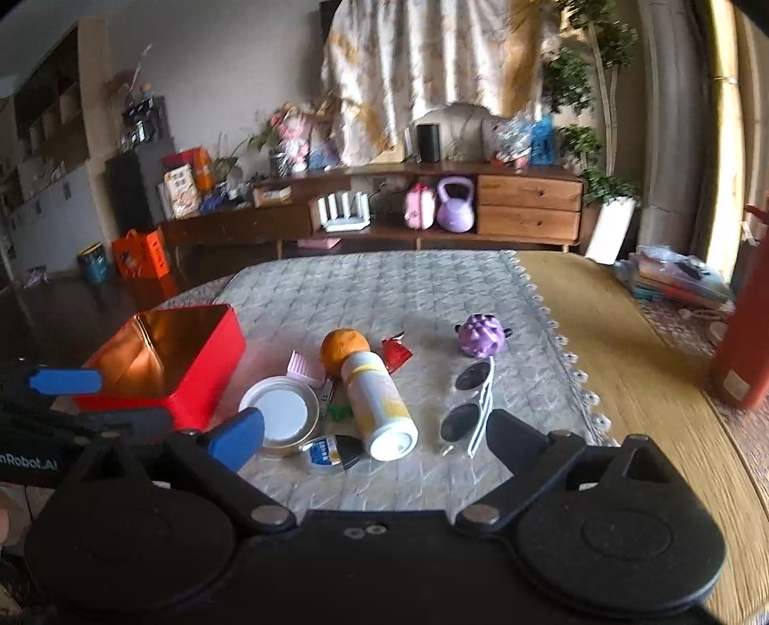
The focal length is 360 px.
Q1. Is the lilac kettlebell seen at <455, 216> less than 30 cm in width?
A1. yep

Q2. Consider the red box seen at <174, 359>. Is the lilac kettlebell to its right or its left in the image?
A2. right

Q3. Tell me if the red box seen at <174, 359> is up or down from the lilac kettlebell in this photo.
A3. down

Q4. Does moving the lilac kettlebell to where the red box seen at <174, 359> is mean moving it farther from the camera or closer to the camera?
A4. closer

